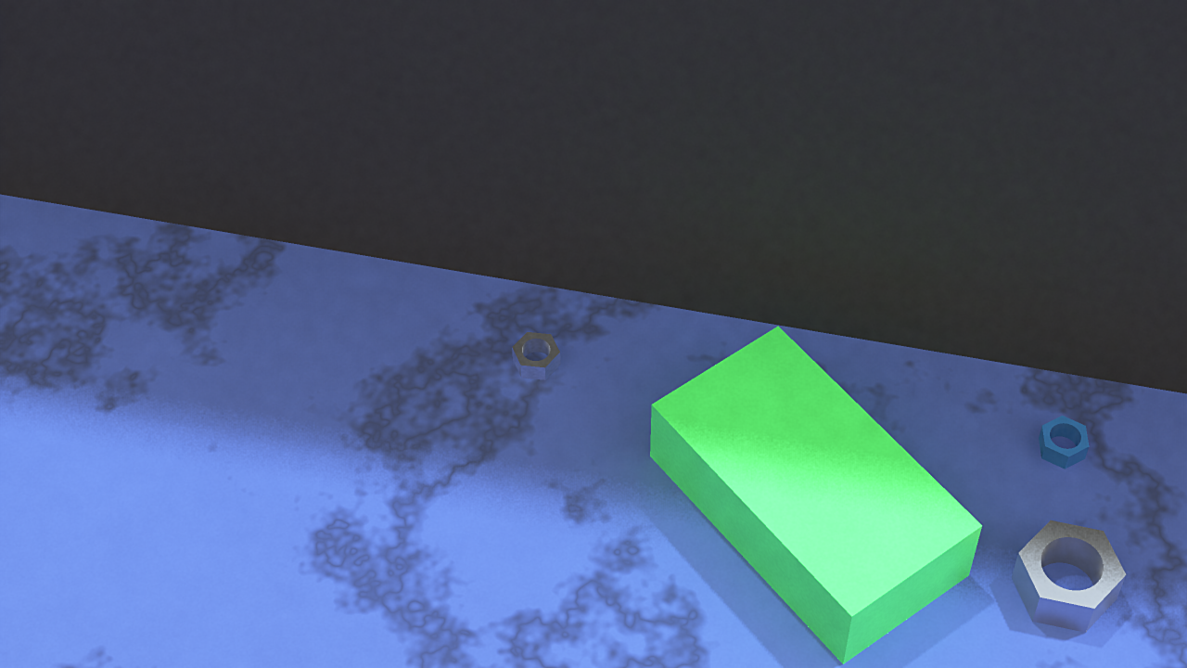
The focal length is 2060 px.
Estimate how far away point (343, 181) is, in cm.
47.4
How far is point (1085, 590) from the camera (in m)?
0.425
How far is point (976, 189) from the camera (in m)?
0.431
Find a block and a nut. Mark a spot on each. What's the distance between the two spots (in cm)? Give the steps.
Block: pixel (812, 493), depth ≈ 42.8 cm
Nut: pixel (1078, 554), depth ≈ 43.6 cm
Gap across the image ≈ 5.9 cm
Depth gap = 43.6 - 42.8 = 0.8 cm
Total distance = sqrt(gap across the image^2 + depth gap^2) = sqrt(5.9^2 + 0.8^2) = 6.0 cm
